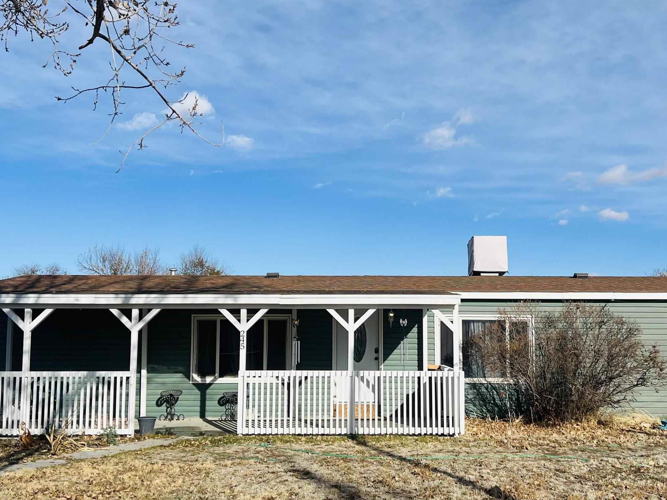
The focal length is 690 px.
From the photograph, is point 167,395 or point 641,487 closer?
point 641,487

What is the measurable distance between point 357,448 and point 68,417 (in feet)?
16.3

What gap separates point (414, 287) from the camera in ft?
50.2

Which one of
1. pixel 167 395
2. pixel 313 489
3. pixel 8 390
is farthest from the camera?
pixel 167 395

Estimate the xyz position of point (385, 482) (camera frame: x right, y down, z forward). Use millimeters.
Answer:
(623, 2789, 8195)

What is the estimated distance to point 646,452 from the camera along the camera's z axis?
33.5ft

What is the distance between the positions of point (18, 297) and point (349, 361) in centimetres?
570

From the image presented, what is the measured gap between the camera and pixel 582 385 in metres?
12.5

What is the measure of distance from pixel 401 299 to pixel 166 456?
183 inches

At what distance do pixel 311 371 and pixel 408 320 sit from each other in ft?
7.79

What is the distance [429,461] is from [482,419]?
4188 mm

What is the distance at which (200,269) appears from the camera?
41061 millimetres

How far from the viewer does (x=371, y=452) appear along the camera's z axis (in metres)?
10.2

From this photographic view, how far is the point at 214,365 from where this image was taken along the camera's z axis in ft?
45.7

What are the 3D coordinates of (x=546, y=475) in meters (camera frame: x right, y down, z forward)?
(2.68, 2.84, 8.51)

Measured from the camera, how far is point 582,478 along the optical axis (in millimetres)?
8376

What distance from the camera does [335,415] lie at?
12161 mm

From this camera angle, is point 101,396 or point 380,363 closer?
point 101,396

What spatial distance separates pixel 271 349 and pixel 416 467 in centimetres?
561

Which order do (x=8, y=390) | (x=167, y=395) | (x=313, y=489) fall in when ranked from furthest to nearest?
(x=167, y=395) > (x=8, y=390) > (x=313, y=489)

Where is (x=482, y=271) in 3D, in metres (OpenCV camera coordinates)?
(4.09, 0.58, 18.69)

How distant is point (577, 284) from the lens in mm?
14824

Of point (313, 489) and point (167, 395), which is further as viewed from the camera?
point (167, 395)
